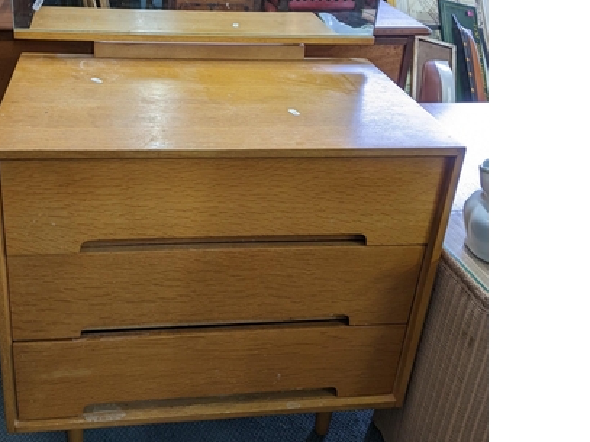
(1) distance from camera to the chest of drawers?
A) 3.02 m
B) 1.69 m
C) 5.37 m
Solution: B) 1.69 m
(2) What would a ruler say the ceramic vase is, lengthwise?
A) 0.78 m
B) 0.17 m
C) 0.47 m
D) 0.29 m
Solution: B) 0.17 m
